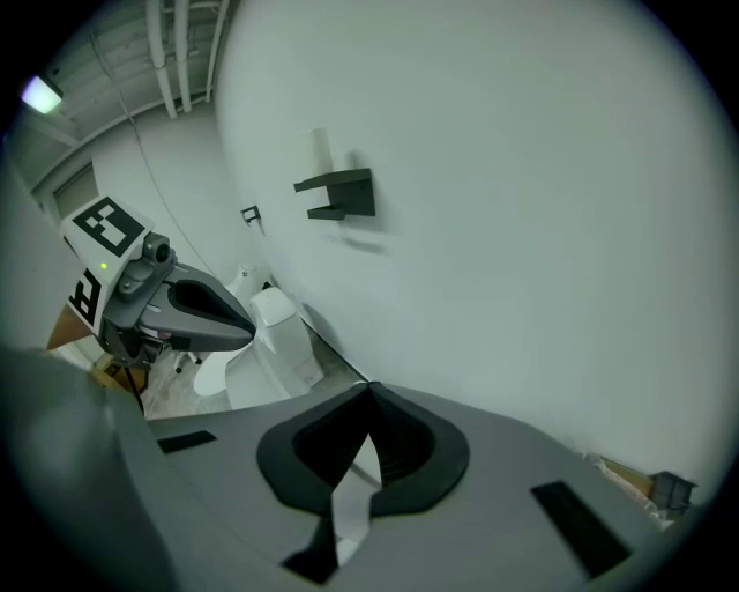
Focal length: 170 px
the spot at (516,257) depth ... 19.4 cm
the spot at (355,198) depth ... 35.4 cm
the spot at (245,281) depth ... 137.4 cm
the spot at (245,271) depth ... 138.5 cm
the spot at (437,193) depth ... 23.2 cm
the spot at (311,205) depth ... 49.8 cm
